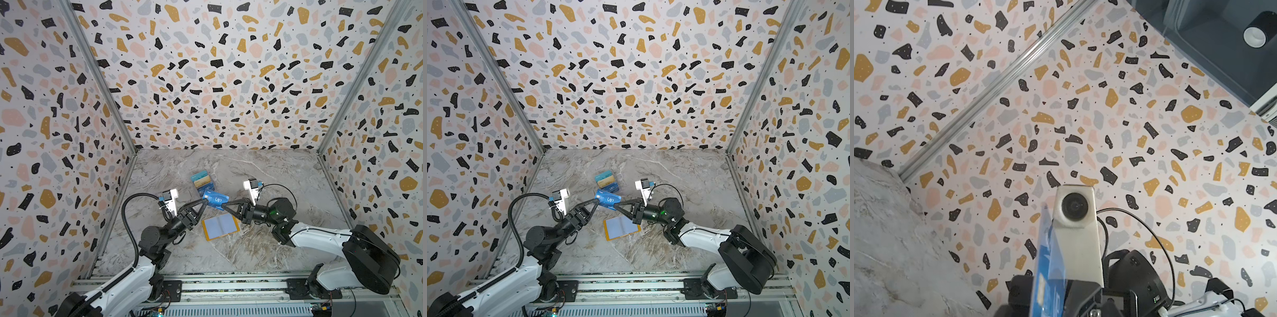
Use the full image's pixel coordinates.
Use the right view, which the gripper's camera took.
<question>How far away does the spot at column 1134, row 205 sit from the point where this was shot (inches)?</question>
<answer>32 in</answer>
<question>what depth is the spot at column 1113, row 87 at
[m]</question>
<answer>0.91 m</answer>
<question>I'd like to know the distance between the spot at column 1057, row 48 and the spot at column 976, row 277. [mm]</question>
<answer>720 mm</answer>
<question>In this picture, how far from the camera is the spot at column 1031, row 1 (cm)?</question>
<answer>80 cm</answer>
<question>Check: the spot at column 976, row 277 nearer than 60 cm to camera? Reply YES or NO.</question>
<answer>NO</answer>
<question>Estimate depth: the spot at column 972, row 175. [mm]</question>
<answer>884 mm</answer>
